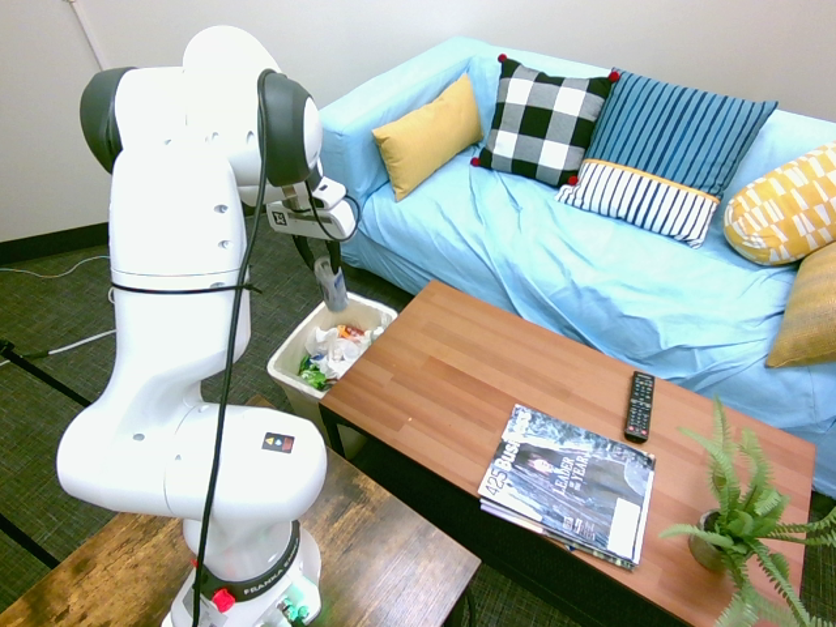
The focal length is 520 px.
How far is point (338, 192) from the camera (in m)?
0.988
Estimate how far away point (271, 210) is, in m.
1.064
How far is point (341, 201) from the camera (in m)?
1.001
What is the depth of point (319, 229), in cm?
103.5
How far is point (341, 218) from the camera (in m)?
0.993
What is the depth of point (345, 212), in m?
1.002
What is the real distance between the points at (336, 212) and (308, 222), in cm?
8.4
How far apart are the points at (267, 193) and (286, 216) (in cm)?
18.6
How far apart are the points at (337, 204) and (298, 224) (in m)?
0.111
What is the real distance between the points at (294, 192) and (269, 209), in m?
0.203
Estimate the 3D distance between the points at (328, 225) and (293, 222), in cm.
9.0
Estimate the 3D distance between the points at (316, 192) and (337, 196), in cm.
4.0
